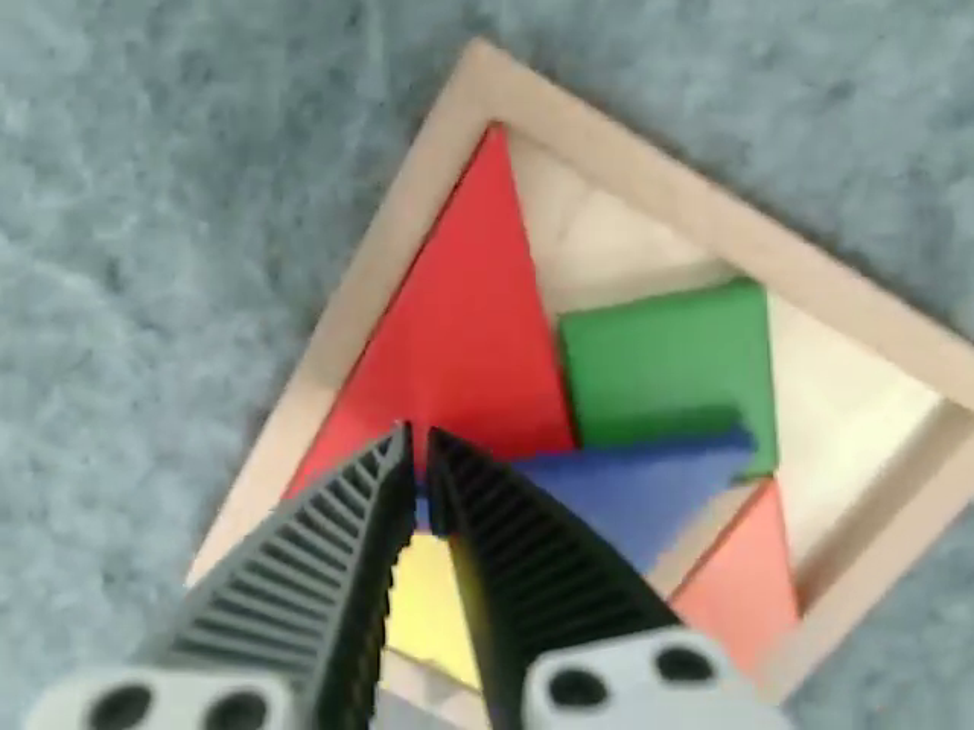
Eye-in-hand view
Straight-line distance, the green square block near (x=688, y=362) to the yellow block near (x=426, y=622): 0.074 m.
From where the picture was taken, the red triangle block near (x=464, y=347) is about 0.124 m away.
